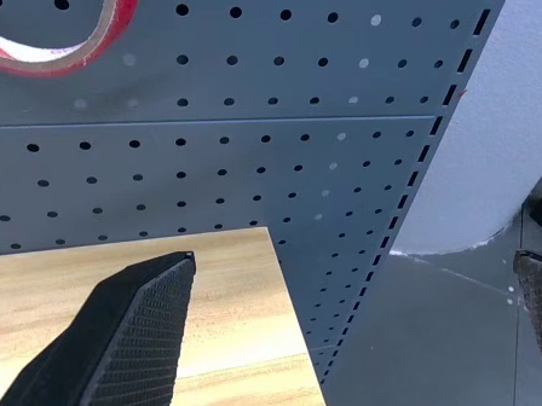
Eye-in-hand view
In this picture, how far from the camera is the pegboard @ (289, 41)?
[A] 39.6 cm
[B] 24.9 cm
B
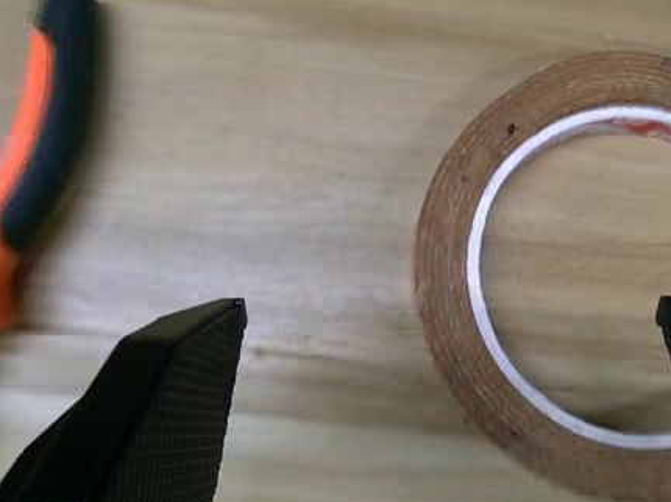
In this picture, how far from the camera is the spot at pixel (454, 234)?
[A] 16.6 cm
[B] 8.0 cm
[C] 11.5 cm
A
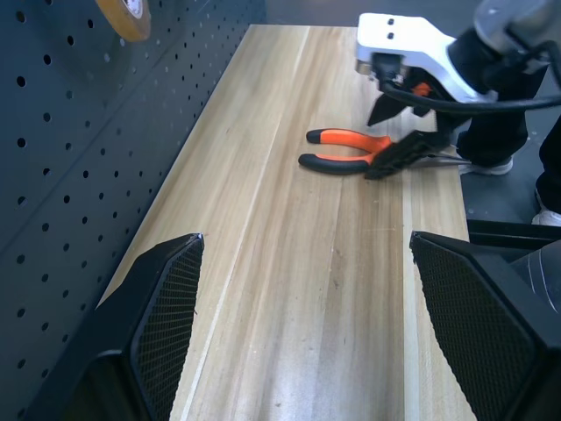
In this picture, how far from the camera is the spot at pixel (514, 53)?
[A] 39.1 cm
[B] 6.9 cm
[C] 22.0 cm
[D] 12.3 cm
C
